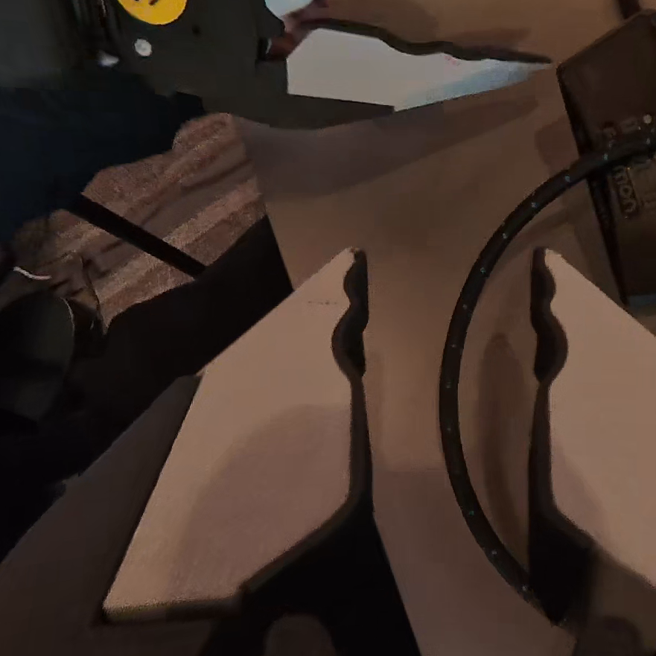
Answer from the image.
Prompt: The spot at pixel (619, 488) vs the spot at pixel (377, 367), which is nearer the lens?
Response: the spot at pixel (619, 488)

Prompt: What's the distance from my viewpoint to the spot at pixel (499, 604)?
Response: I'd estimate 0.19 meters.

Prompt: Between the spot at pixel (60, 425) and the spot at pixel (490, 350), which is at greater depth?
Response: That would be the spot at pixel (60, 425).

